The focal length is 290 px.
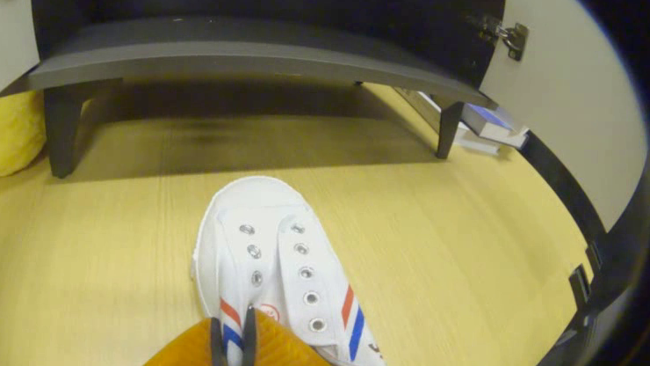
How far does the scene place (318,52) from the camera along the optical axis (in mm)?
201

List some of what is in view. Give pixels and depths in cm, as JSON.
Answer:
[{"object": "white shoe", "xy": [277, 268], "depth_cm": 14.5}, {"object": "shoe cabinet", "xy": [233, 48], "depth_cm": 16.4}]

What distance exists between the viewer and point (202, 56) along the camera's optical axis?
143 mm

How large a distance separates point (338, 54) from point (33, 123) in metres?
0.274

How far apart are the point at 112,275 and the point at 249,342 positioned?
111 mm

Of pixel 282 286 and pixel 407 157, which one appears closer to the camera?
pixel 282 286

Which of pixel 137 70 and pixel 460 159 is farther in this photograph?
pixel 460 159

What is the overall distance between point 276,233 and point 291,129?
0.618 feet

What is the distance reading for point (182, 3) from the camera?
0.279 m

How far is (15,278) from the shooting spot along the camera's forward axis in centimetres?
9.2

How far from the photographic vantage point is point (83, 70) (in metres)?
0.110

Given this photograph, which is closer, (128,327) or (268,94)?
(128,327)

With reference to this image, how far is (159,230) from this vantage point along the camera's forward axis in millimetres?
172

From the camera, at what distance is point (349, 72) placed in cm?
19.5

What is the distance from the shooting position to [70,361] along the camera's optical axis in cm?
7.9

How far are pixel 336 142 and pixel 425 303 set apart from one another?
21.2cm

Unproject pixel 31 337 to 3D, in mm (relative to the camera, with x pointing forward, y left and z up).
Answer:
(73, 166, -114)

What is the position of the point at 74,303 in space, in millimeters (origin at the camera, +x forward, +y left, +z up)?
(107, 147, -89)
